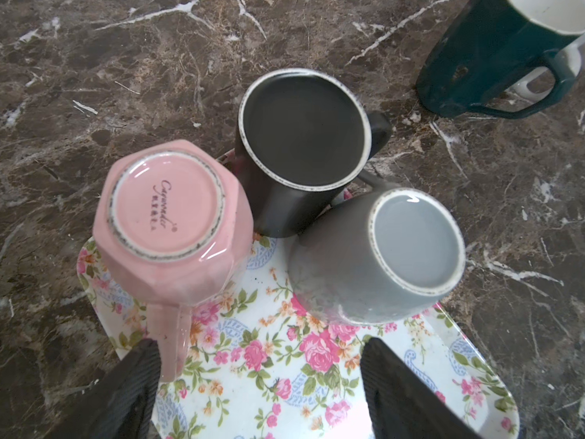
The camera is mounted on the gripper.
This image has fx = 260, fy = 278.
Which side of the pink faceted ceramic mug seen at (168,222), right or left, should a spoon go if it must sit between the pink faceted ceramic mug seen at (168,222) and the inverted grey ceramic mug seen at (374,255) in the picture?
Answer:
right
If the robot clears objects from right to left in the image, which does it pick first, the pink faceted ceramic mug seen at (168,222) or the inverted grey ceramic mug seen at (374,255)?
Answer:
the inverted grey ceramic mug
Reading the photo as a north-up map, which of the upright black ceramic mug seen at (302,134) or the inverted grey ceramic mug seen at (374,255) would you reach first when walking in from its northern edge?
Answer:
the upright black ceramic mug
